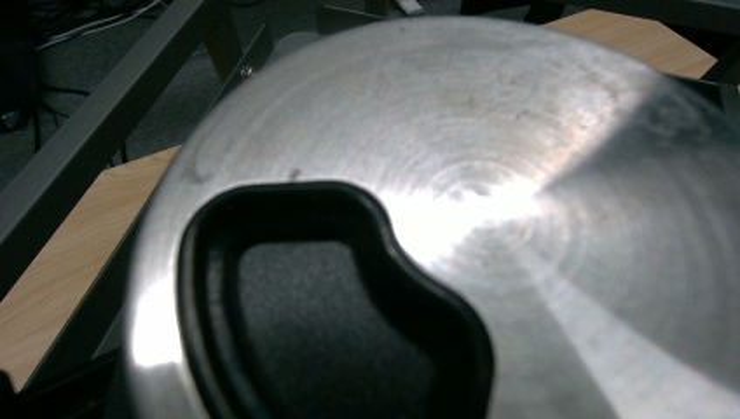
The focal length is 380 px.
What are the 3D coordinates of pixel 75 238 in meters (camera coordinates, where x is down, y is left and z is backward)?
(0.028, 0.288, -0.367)

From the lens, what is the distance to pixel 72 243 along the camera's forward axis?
14.34 inches

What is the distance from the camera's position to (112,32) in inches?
66.23

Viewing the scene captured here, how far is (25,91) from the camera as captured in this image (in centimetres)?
143.3

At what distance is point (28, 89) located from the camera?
1.446 meters

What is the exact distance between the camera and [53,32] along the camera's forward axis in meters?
1.644

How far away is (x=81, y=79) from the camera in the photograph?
152.2 cm

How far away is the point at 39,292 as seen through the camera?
336 mm

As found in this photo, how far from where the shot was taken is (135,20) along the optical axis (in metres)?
1.739
